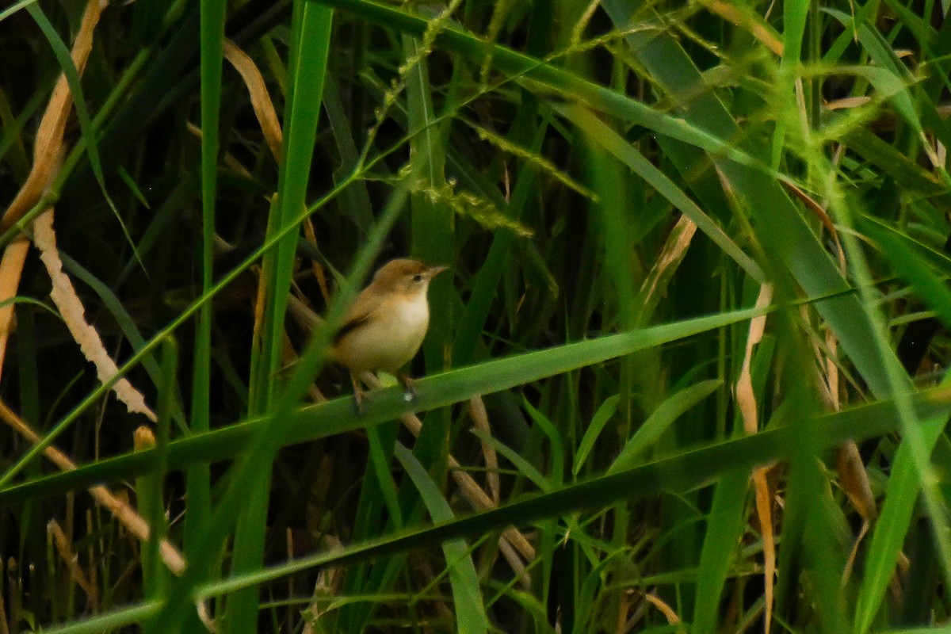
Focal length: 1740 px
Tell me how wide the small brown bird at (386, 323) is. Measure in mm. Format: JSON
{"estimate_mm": 39}
